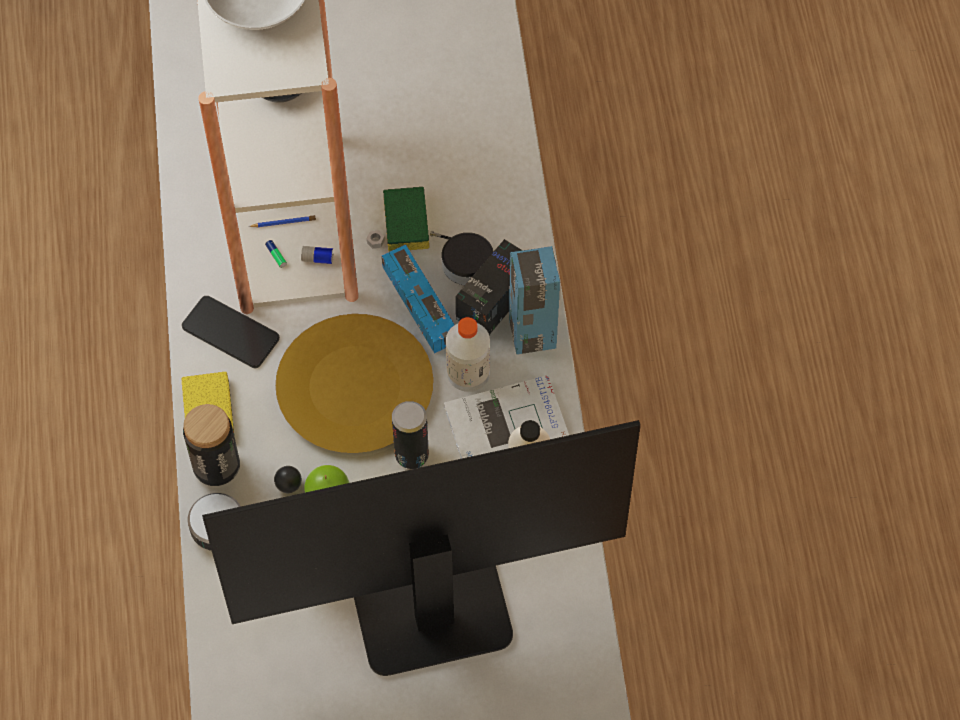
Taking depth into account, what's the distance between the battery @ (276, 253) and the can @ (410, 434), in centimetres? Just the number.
45
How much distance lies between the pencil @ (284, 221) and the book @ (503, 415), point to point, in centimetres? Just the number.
50
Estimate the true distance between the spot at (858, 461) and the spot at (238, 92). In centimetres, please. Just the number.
161
